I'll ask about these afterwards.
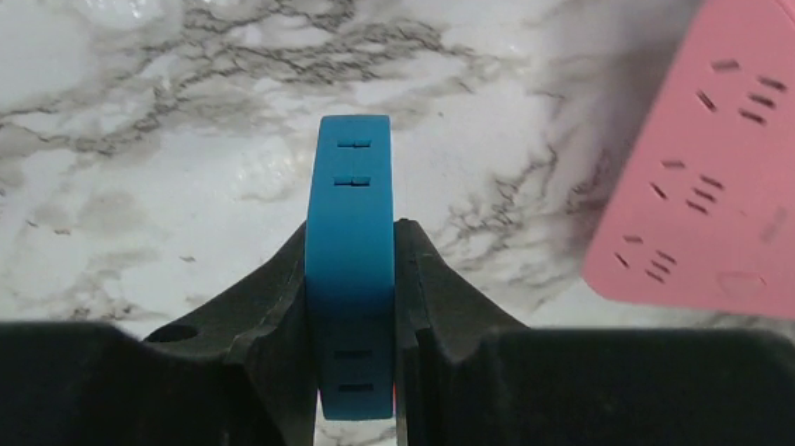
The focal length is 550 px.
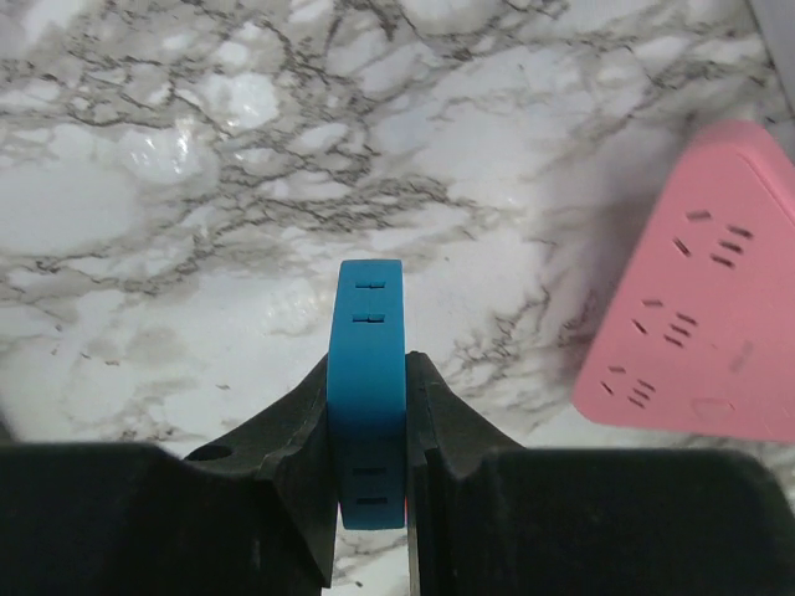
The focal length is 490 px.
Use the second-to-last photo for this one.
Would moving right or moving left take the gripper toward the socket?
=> Right.
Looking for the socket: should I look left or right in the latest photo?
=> Right.
